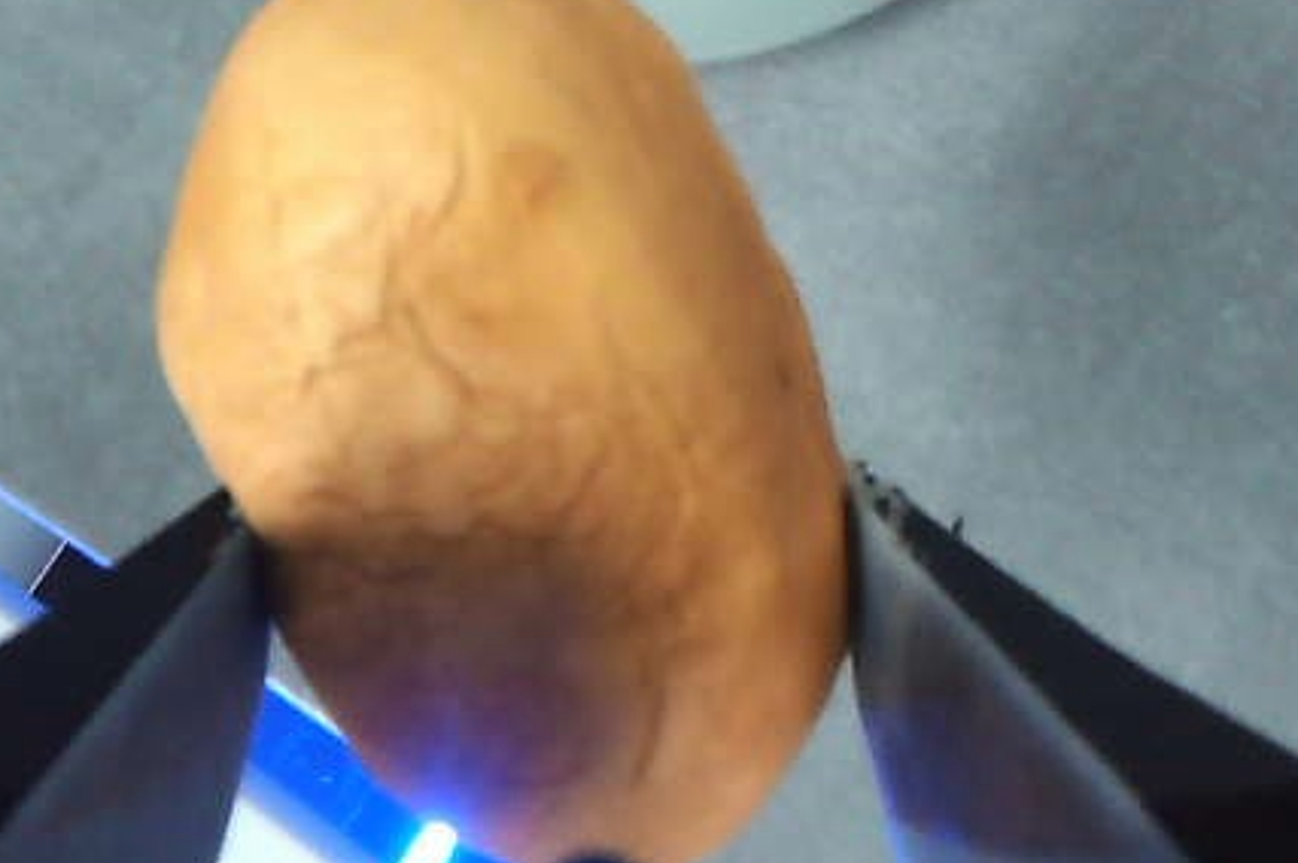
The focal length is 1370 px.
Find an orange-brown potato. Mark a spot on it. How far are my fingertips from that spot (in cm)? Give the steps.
Where the fingertips would meet: pixel (579, 509), depth ~ 13.4 cm
Orange-brown potato: pixel (484, 341), depth ~ 10.2 cm
Forward = object depth - fingertip depth = 10.2 - 13.4 = -3.2 cm
Right of the fingertips ~ -0.7 cm
Down from the fingertips ~ -1.9 cm
Total distance = sqrt(forward**2 + right**2 + down**2) = sqrt((-3.2)**2 + (-0.7)**2 + (-1.9)**2) = 3.8 cm
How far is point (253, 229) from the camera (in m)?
0.10
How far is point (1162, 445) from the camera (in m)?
0.35
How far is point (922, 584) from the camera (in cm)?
10.9
